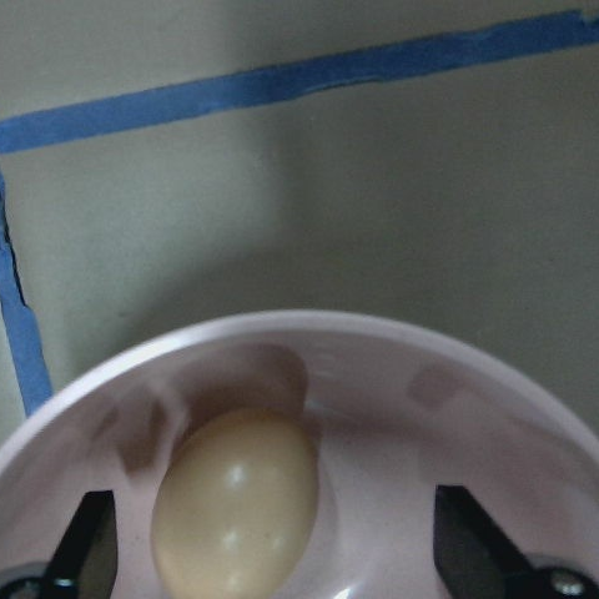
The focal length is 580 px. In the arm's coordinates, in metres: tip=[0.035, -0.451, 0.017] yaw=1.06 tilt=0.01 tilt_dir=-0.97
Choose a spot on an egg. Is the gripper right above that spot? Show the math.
Egg: pixel (236, 508)
Where the gripper would land: (271, 509)
Gap right in the image ≈ -0.009 m
Gap up in the image ≈ 0.009 m
Image right, in the arm's axes = (cos(yaw), sin(yaw)) = (cos(1.06), sin(1.06)) = (0.489, 0.872)
Image up, in the arm's axes = (-sin(yaw), cos(yaw)) = (-0.872, 0.489)
Move = gap right · image right + gap up · image up = -0.009 · (0.489, 0.872) + 0.009 · (-0.872, 0.489) = (-0.012, -0.003) m
Target = tip + move = (0.035, -0.451) + (-0.012, -0.003) = (0.023, -0.454) m
Distance to move = √((-0.012)² + (-0.003)²) = 0.012 m
Lined up (within 0.02 m)? 0.012 < 0.02, so yes
